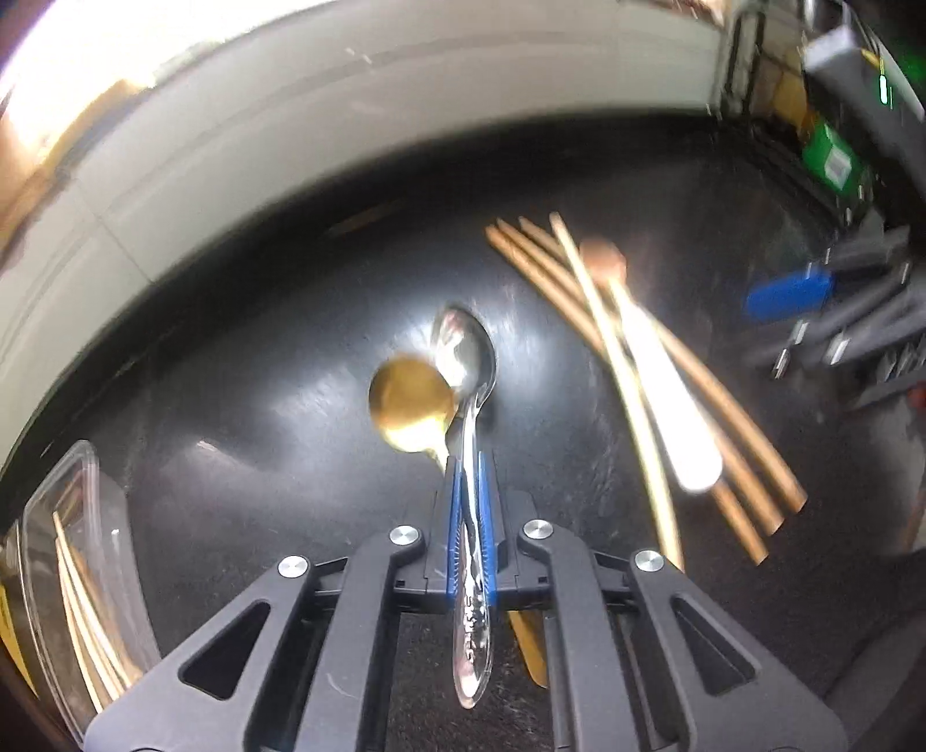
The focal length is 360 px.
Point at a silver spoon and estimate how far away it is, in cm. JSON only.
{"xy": [464, 353], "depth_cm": 14.8}
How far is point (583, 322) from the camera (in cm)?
17.4
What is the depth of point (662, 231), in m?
0.21
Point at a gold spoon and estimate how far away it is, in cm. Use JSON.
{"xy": [412, 408], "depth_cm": 14.1}
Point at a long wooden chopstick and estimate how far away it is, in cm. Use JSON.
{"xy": [721, 398], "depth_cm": 14.9}
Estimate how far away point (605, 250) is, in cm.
18.3
